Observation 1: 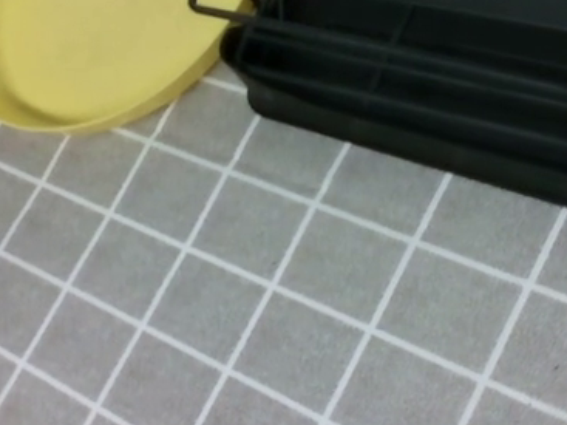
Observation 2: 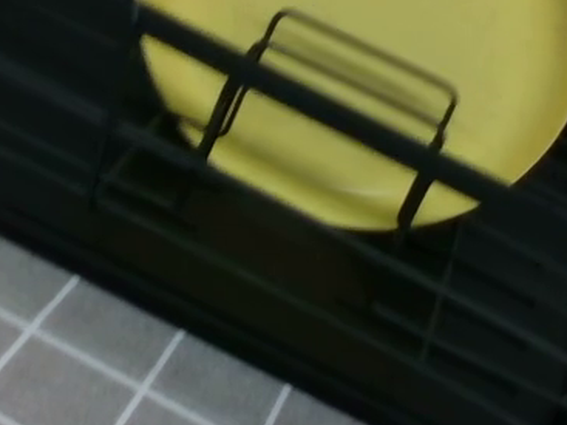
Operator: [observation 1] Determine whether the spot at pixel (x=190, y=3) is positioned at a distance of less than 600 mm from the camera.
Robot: yes
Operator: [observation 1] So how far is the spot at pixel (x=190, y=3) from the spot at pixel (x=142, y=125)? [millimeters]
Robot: ~95 mm
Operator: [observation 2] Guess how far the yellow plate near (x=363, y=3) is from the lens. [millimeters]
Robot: Approximately 395 mm.
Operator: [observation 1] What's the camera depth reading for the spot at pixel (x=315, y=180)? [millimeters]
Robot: About 392 mm.
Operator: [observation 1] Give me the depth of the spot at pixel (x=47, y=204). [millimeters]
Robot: Estimated at 448 mm.
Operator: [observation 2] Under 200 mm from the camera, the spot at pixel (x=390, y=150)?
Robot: no
